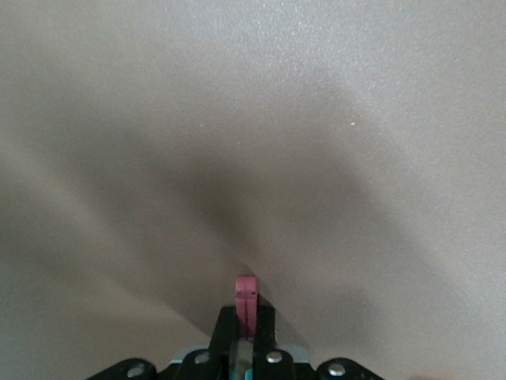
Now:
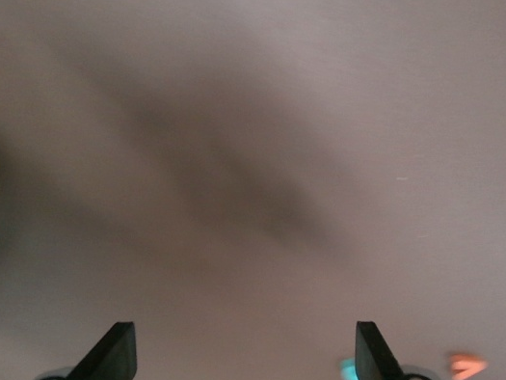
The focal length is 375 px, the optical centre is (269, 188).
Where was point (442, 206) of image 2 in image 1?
[387, 62]
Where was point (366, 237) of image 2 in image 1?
[239, 120]
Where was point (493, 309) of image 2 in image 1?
[497, 298]
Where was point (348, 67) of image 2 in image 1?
out of view
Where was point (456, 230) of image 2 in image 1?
[417, 119]
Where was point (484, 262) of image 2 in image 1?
[475, 196]
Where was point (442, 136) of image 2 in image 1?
out of view
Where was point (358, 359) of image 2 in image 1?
on the gripper
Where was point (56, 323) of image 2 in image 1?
out of view
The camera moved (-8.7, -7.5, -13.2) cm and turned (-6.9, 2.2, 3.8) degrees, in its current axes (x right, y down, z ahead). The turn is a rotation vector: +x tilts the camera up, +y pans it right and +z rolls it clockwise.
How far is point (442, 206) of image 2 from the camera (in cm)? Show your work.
In image 1: (387, 62)
Lens distortion: small
Without the rotation = (387, 62) rotated by (6.9, -2.2, -3.8) degrees = (366, 4)
Disparity in y = 4 - 206 = -202 px
Pixels from centre = 4 - 188 = -184 px
Depth = (focal length × move down - pixels from centre × move ahead) / disparity = (375 × (-7.5) - (-184) × (-13.2)) / (-202) = (-2812.5 - 2428.8) / (-202) = -5241.3 / (-202) = 25.9 cm
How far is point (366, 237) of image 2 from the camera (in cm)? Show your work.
In image 1: (239, 120)
Lens distortion: small
Without the rotation = (239, 120) rotated by (6.9, -2.2, -3.8) degrees = (217, 74)
Disparity in y = 74 - 237 = -163 px
Pixels from centre = 74 - 188 = -114 px
Depth = (focal length × move down - pixels from centre × move ahead) / disparity = (375 × (-7.5) - (-114) × (-13.2)) / (-163) = (-2812.5 - 1504.8) / (-163) = -4317.3 / (-163) = 26.5 cm
